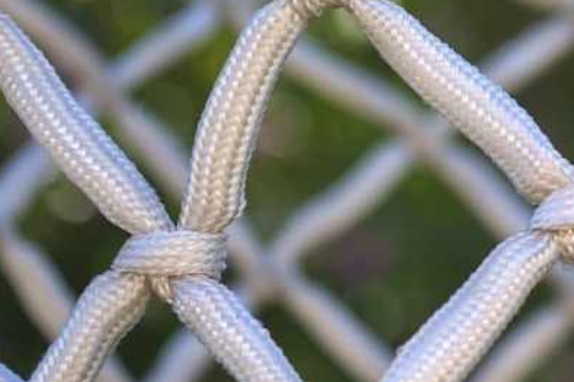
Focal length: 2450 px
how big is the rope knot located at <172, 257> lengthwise ~2 cm
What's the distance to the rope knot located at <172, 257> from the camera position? ~38 cm
